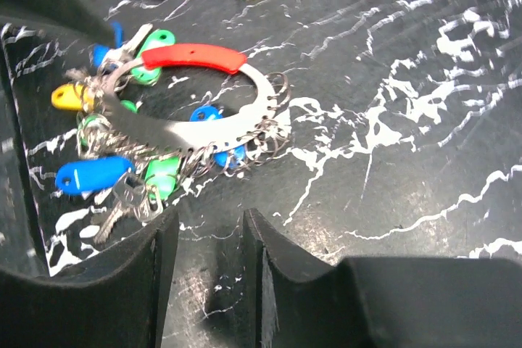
Loading items starting from the right side of the image, is the green-tagged key near x=162, y=170 loaded before or after the yellow tag near x=65, y=97? before
Always grabbing the rightmost remaining item in view, which of the yellow tag near x=65, y=97 or the green-tagged key near x=162, y=170 gets picked second? the yellow tag
